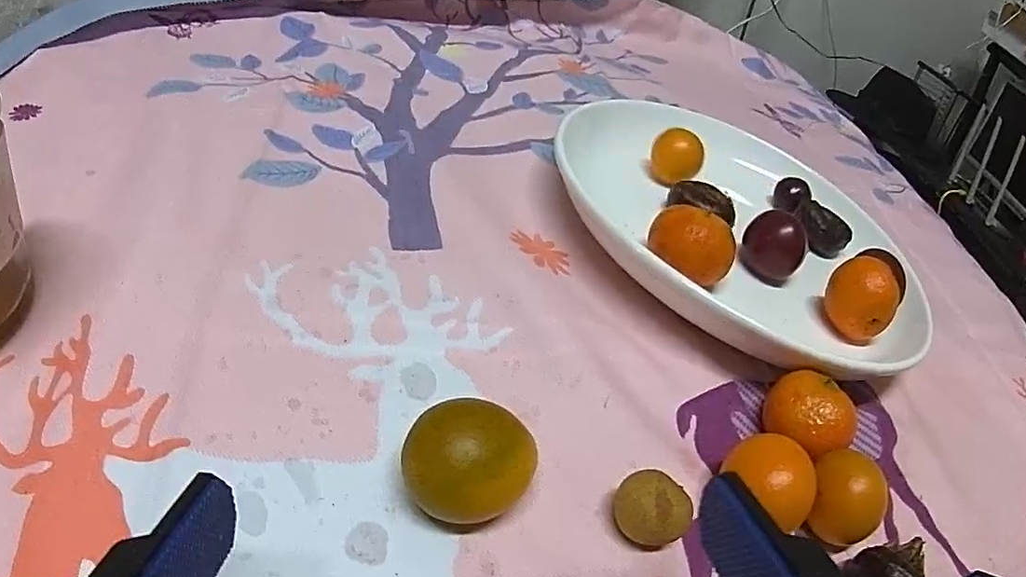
Edge to edge, the greenish orange near 470,460 spans 39 millimetres.
In the real scene, the small tan fruit near 653,510 and the greenish orange near 470,460 are separated by 62 millimetres, point to point.
